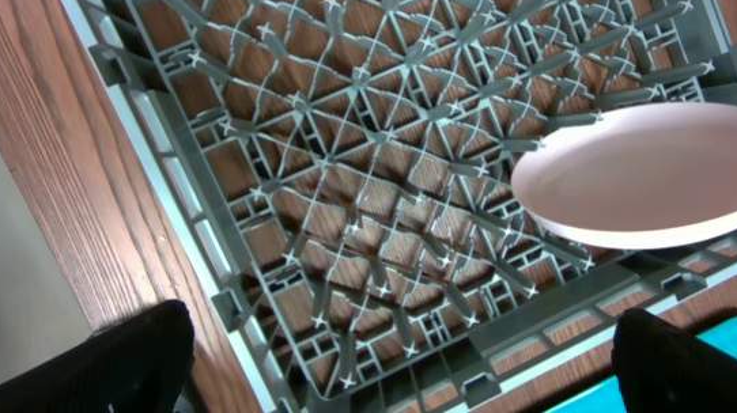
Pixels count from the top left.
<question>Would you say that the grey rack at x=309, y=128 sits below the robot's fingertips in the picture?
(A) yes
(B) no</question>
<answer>(B)</answer>
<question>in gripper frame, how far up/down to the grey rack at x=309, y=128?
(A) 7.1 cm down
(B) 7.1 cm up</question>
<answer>(A)</answer>
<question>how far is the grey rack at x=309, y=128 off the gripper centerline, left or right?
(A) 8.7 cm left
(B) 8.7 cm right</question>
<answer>(A)</answer>
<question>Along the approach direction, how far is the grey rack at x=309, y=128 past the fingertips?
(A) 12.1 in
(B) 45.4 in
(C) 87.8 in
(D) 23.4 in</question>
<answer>(A)</answer>
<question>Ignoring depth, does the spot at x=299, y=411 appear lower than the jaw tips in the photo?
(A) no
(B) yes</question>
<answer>(B)</answer>
